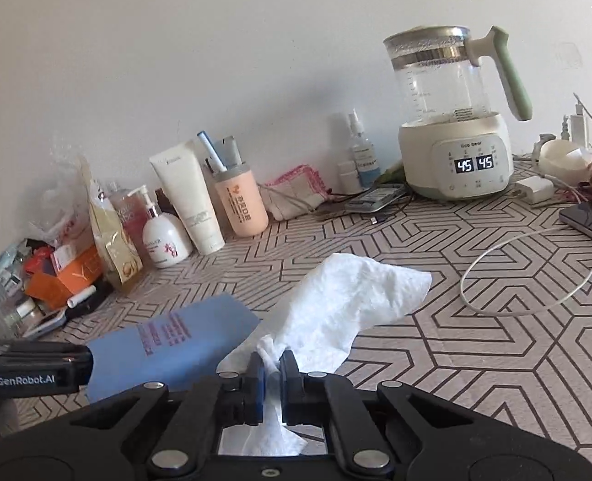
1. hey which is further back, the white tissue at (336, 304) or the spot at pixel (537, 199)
the spot at pixel (537, 199)
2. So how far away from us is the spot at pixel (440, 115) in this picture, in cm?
approximately 38.7cm
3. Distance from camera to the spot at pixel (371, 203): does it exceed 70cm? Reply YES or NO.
NO
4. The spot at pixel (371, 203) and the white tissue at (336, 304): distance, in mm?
approximately 322mm
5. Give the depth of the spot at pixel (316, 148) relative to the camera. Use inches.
approximately 23.6in
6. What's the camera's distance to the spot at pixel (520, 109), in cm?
approximately 32.3cm
